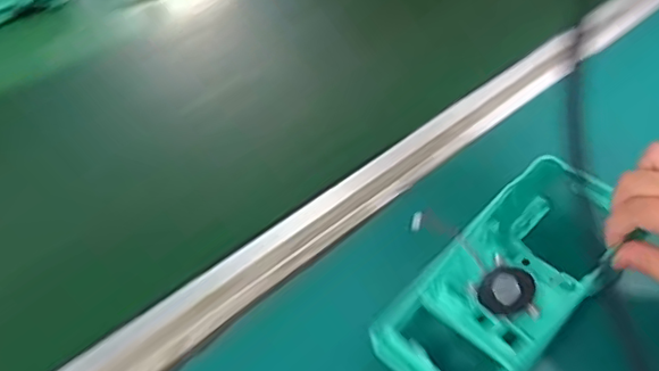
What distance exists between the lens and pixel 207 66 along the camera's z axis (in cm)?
67.8

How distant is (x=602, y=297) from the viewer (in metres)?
0.401

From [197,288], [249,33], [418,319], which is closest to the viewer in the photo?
[418,319]

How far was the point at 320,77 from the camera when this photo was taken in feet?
2.403

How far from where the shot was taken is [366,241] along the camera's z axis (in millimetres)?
453

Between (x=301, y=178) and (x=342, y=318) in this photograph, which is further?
(x=301, y=178)

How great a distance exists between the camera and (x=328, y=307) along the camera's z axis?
0.437 m

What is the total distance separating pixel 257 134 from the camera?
0.711m

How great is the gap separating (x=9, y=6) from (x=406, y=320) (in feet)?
1.433

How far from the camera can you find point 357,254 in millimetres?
451

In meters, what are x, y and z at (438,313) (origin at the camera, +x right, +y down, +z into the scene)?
(0.065, 0.075, 0.372)

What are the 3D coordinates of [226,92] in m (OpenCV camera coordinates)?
(-0.102, -0.097, 0.691)

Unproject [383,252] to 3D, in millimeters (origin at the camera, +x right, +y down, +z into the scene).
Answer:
(40, 47, 453)

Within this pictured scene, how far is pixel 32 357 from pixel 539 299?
1.376 feet

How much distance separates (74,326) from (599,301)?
44.2 centimetres

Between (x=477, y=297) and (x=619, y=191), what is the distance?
0.344 feet

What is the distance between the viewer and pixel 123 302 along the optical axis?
635 millimetres

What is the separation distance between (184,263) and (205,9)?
0.832 feet

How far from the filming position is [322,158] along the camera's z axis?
73.9 cm

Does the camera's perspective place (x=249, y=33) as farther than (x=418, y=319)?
Yes

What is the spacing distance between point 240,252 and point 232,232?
272mm

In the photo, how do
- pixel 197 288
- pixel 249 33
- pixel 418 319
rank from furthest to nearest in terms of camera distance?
pixel 249 33 > pixel 197 288 > pixel 418 319

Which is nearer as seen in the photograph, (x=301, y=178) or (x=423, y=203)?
(x=423, y=203)
